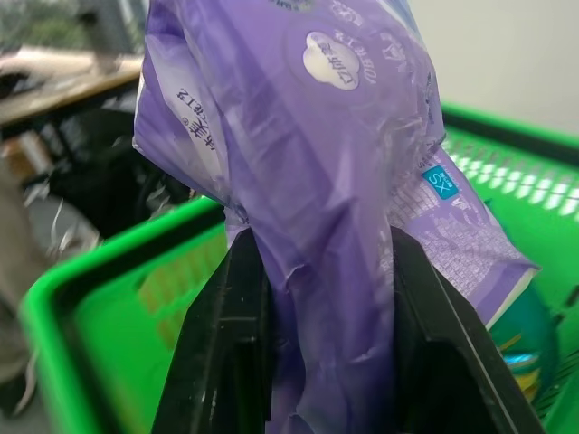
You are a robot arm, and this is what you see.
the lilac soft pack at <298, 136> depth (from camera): 0.065 m.
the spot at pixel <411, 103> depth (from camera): 0.097 m.
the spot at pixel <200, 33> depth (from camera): 0.072 m.
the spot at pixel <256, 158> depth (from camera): 0.068 m.
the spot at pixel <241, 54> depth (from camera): 0.069 m.
